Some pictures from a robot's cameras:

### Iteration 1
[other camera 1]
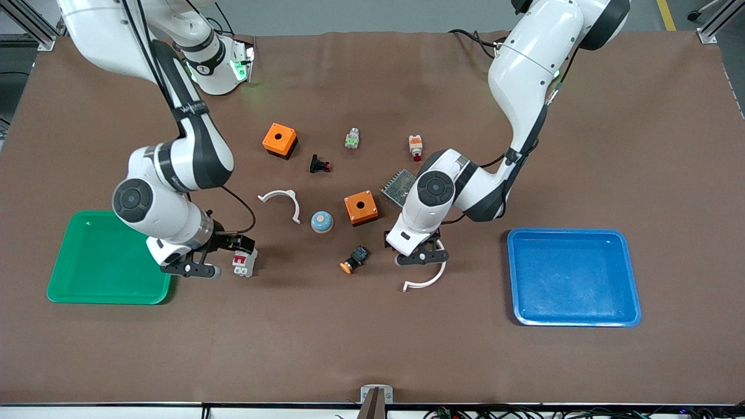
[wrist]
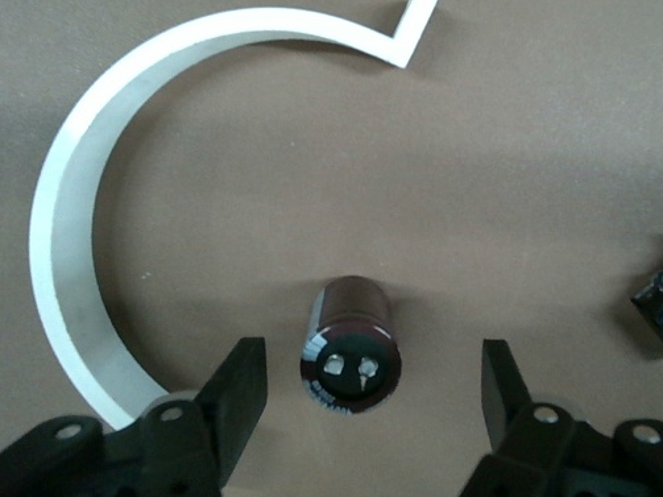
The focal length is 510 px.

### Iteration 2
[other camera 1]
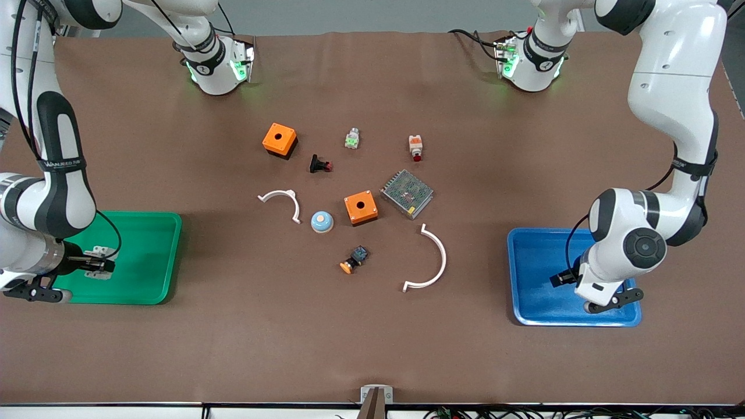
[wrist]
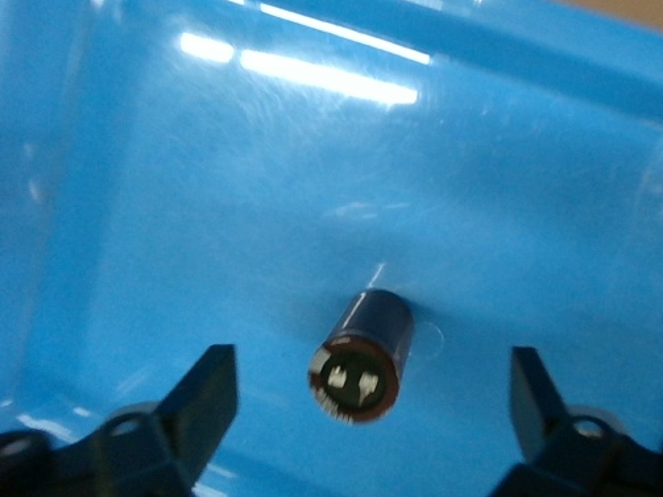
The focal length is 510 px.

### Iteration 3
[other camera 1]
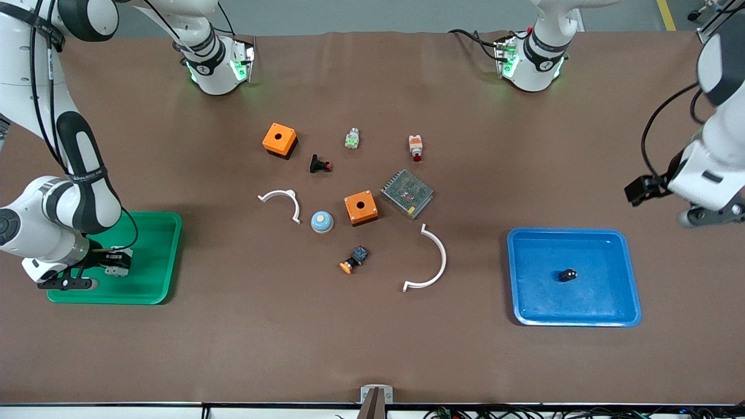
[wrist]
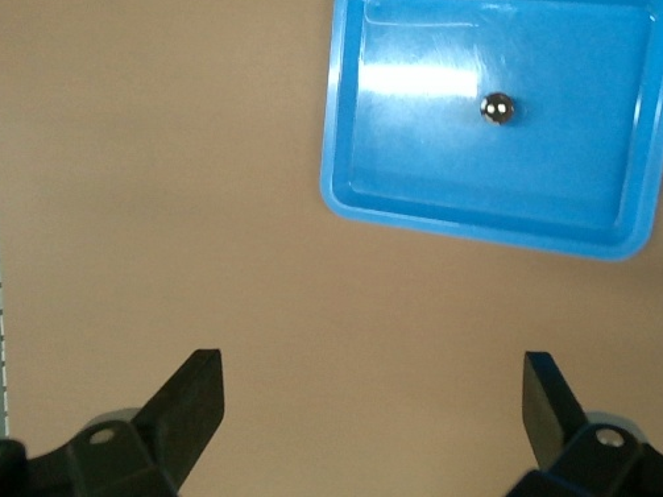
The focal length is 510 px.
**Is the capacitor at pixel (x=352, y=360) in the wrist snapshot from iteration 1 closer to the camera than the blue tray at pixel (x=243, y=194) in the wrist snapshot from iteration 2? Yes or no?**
yes

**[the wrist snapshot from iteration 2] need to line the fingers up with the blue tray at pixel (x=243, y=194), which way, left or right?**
left

